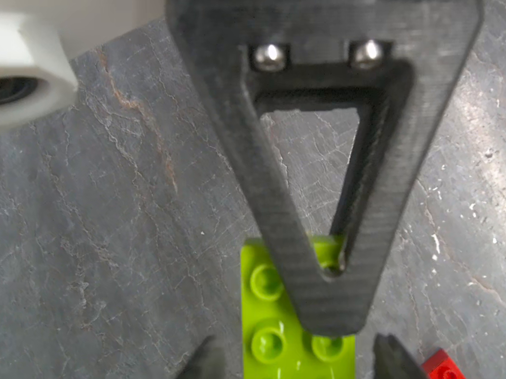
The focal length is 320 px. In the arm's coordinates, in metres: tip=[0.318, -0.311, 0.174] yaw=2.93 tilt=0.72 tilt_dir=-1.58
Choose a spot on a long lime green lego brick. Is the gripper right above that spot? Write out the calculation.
Long lime green lego brick: at (299, 370)
Going straight down, the gripper lands at: (298, 347)
Error right in the image ≈ 0.002 m
Error up in the image ≈ -0.003 m
Image right, in the arm's axes = (cos(yaw), sin(yaw)) = (cos(2.93), sin(2.93)) = (-0.978, 0.210)
Image up, in the arm's axes = (-sin(yaw), cos(yaw)) = (-0.210, -0.978)
Move = error right × image right + error up × image up = 0.002 × (-0.978, 0.210) + (-0.003) × (-0.210, -0.978) = (-0.001, 0.003) m
New position = tip + move = (0.318, -0.311) + (-0.001, 0.003) = (0.317, -0.308) m
Length of the move = √((-0.001)² + 0.003²) = 0.003 m
Lined up (within 0.02 m)? 0.003 < 0.02, so yes
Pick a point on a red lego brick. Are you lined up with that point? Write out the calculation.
Red lego brick: at (440, 368)
Going straight down, the gripper lands at: (298, 347)
Error right in the image ≈ 0.071 m
Error up in the image ≈ -0.048 m
Image right, in the arm's axes = (cos(yaw), sin(yaw)) = (cos(2.93), sin(2.93)) = (-0.978, 0.210)
Image up, in the arm's axes = (-sin(yaw), cos(yaw)) = (-0.210, -0.978)
Move = error right × image right + error up × image up = 0.071 × (-0.978, 0.210) + (-0.048) × (-0.210, -0.978) = (-0.059, 0.062) m
New position = tip + move = (0.318, -0.311) + (-0.059, 0.062) = (0.259, -0.249) m
Length of the move = √((-0.059)² + 0.062²) = 0.086 m
Lined up (within 0.02 m)? 0.086 ≥ 0.02, so no
